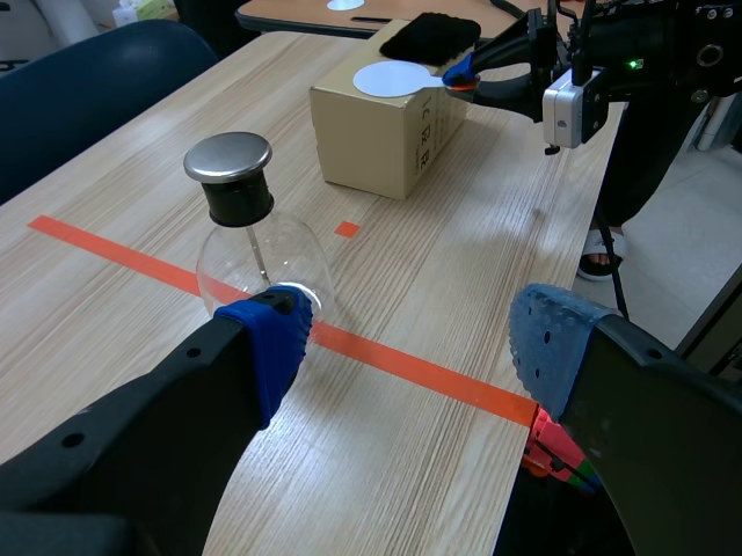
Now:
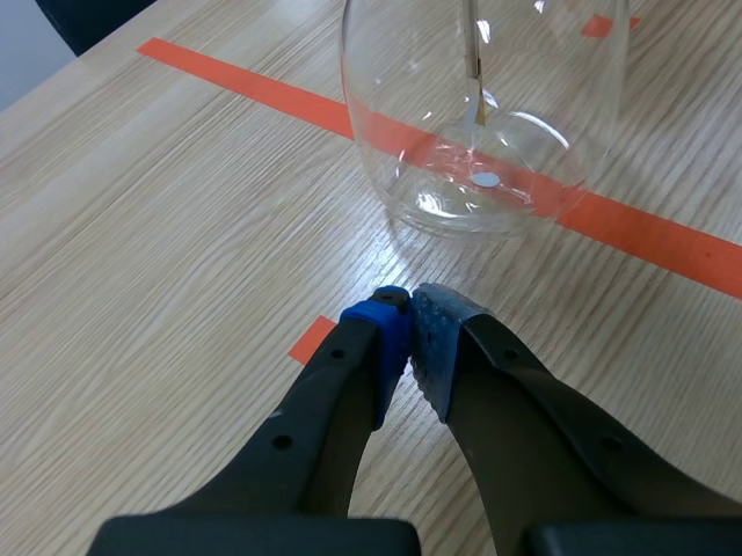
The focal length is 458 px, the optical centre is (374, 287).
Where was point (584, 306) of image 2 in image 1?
[326, 383]
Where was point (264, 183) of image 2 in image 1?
[150, 329]
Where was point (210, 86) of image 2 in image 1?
[99, 258]
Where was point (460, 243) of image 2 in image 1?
hidden
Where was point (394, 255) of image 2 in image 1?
hidden
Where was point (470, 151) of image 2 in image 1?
hidden
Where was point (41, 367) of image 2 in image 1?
out of view
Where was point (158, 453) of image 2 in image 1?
hidden
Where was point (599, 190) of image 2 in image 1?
[335, 324]
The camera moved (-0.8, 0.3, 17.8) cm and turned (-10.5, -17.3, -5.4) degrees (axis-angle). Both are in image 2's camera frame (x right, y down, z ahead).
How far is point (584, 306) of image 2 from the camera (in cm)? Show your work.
In image 1: (326, 383)
Lens distortion: small
Without the rotation = (326, 383) rotated by (10.5, 17.3, 5.4) degrees = (461, 300)
Parallax in x = 461 - 584 = -123 px
Pixels from centre = 461 - 374 = 87 px
Depth = (focal length * move right - pixels from centre * move ahead) / parallax = (458 * (-0.8) - 87 * 17.8) / (-123) = (-366.4 - 1548.6) / (-123) = -1915 / (-123) = 15.6 cm
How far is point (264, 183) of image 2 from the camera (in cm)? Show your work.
In image 1: (150, 329)
Lens distortion: small
Without the rotation = (150, 329) rotated by (10.5, 17.3, 5.4) degrees = (304, 231)
Parallax in y = 231 - 183 = 48 px
Pixels from centre = 231 - 287 = -56 px
Depth = (focal length * move down - pixels from centre * move ahead) / parallax = (458 * 0.3 - (-56) * 17.8) / 48 = (137.4 - (-996.8)) / 48 = 1134.2 / 48 = 23.6 cm
